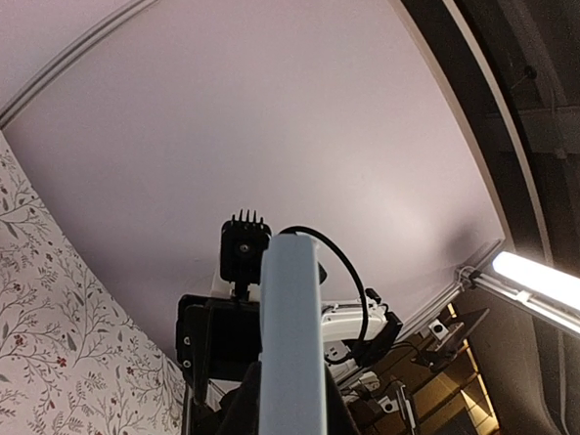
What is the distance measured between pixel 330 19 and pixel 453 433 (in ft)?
15.674

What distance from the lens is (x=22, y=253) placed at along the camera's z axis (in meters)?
0.417

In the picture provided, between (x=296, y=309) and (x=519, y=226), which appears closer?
(x=296, y=309)

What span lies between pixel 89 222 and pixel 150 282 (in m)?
0.189

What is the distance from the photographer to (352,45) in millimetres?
693

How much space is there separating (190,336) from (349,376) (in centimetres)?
73.5

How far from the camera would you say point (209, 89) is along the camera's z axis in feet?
2.111

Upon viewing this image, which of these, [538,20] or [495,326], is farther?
[495,326]

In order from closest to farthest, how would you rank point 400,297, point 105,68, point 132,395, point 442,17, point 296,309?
point 296,309 < point 132,395 < point 105,68 < point 400,297 < point 442,17

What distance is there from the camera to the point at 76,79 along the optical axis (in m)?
0.572

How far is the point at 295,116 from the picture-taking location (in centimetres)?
69.4

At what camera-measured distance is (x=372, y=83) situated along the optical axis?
71.9cm

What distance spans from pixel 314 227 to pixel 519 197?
2525 millimetres

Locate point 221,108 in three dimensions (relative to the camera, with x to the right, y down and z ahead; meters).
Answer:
(-0.142, -0.224, 0.657)

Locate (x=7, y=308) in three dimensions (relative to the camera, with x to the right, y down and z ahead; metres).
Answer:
(-0.377, 0.126, 0.324)

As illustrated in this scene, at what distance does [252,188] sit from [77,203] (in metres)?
0.387

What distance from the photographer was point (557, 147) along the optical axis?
5.921 feet

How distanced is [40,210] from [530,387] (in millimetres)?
5290

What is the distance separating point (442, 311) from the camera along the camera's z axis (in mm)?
864

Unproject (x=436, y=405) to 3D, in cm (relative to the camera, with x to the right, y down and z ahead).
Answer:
(239.2, 308.1, 451.5)

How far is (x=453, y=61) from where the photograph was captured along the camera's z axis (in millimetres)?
2199

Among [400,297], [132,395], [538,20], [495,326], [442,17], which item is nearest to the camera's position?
[132,395]

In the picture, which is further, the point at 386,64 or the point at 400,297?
the point at 400,297
